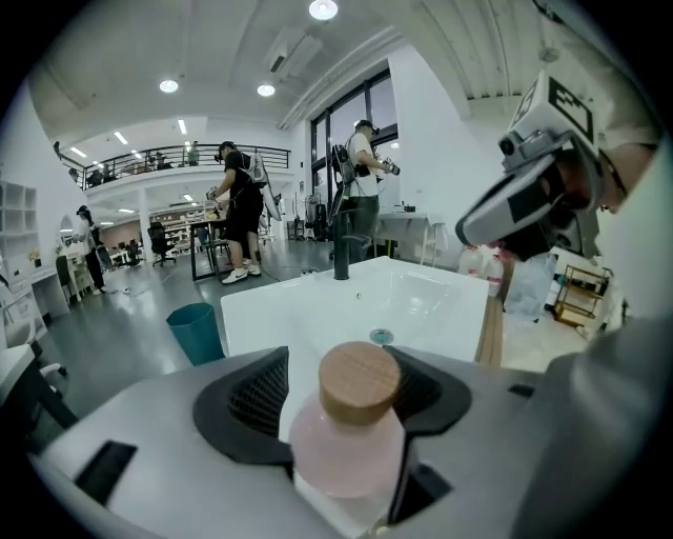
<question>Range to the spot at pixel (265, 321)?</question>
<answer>27.5 cm</answer>
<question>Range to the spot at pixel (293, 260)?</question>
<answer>276.9 cm</answer>
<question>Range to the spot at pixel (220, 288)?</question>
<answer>158.7 cm</answer>
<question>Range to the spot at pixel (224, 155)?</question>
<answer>140.9 cm</answer>
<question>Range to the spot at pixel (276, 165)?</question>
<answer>553.8 cm</answer>
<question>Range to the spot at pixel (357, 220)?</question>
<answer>166.2 cm</answer>
